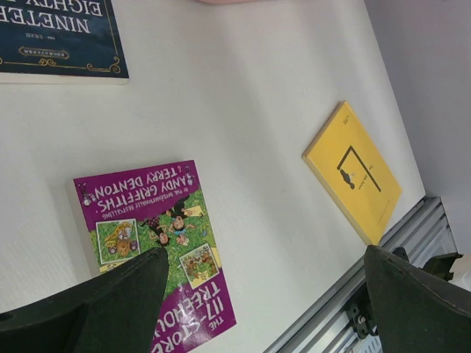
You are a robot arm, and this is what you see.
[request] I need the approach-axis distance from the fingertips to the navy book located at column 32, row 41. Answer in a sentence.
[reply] The fingertips would come level with the navy book located at column 32, row 41 after a forward move of 0.224 m.
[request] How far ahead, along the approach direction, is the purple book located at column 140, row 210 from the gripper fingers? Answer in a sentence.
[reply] The forward distance from the fingertips along the tool axis to the purple book located at column 140, row 210 is 0.136 m.
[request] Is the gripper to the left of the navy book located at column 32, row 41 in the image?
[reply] no
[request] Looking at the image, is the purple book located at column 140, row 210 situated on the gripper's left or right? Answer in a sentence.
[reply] Relative to the gripper, the purple book located at column 140, row 210 is on the left.
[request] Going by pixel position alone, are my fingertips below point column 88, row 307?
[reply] No.
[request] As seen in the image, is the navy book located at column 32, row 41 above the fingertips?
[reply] Yes.
